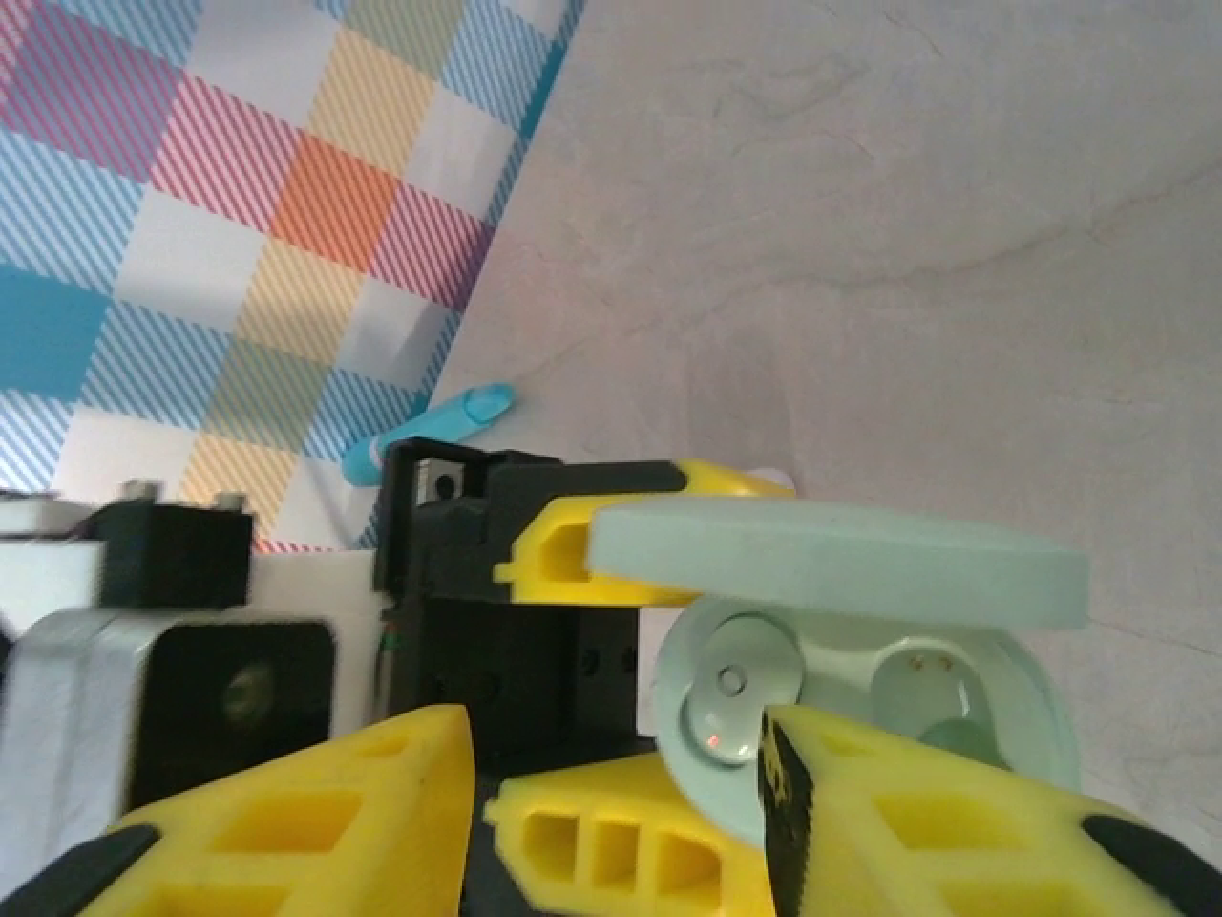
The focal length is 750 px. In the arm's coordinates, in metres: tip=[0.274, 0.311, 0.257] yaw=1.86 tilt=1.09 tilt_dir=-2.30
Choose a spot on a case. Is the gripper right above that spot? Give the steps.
Case: pixel (965, 696)
Where the gripper would land: (740, 747)
Offset right in the picture: about 0.030 m
Offset up in the picture: about 0.006 m
Picture right, in the arm's axes = (cos(yaw), sin(yaw)) = (cos(1.86), sin(1.86)) = (-0.285, 0.958)
Picture up, in the arm's axes = (-sin(yaw), cos(yaw)) = (-0.958, -0.285)
Move = offset right * picture right + offset up * picture up = 0.030 * (-0.285, 0.958) + 0.006 * (-0.958, -0.285) = (-0.014, 0.027) m
New position = tip + move = (0.274, 0.311) + (-0.014, 0.027) = (0.260, 0.338) m
Length of the move = sqrt((-0.014)^2 + 0.027^2) = 0.030 m
Lined up (within 0.02 m)? 0.030 >= 0.02, so no
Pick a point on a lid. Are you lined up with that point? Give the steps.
Lid: pixel (841, 564)
Where the gripper would land: (740, 747)
Offset right in the picture: about 0.035 m
Offset up in the picture: about 0.015 m
Picture right, in the arm's axes = (cos(yaw), sin(yaw)) = (cos(1.86), sin(1.86)) = (-0.285, 0.958)
Picture up, in the arm's axes = (-sin(yaw), cos(yaw)) = (-0.958, -0.285)
Move = offset right * picture right + offset up * picture up = 0.035 * (-0.285, 0.958) + 0.015 * (-0.958, -0.285) = (-0.024, 0.029) m
New position = tip + move = (0.274, 0.311) + (-0.024, 0.029) = (0.250, 0.340) m
Length of the move = sqrt((-0.024)^2 + 0.029^2) = 0.038 m
Lined up (within 0.02 m)? 0.038 >= 0.02, so no
